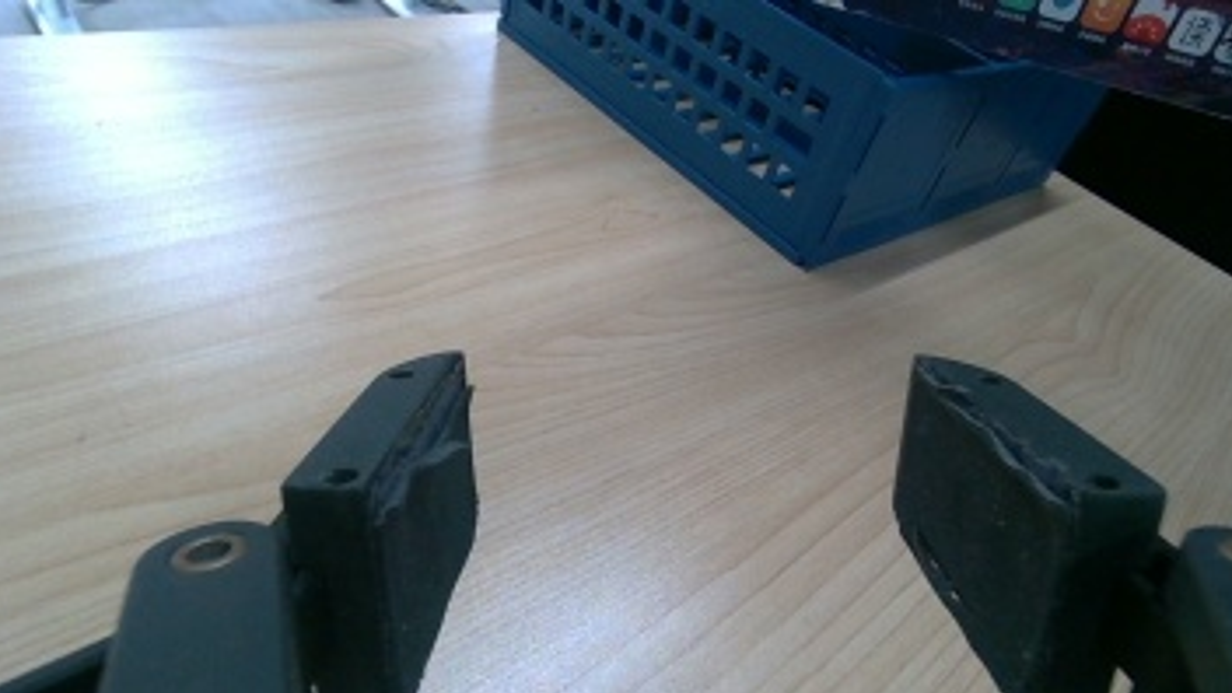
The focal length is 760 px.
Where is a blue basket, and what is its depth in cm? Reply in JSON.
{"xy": [848, 131], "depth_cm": 30.3}
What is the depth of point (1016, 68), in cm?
33.8
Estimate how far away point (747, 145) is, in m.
0.34
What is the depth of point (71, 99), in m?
0.30
